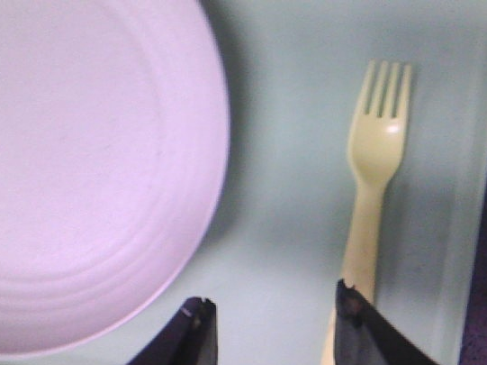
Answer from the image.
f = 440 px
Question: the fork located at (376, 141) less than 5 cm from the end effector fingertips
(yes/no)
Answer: No.

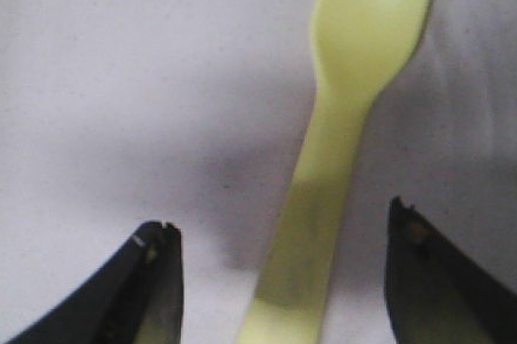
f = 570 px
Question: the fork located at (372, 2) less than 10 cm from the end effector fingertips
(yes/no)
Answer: Yes.

